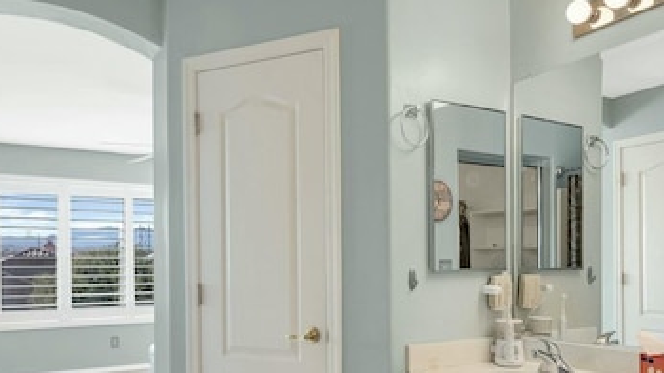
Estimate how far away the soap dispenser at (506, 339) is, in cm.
243.0
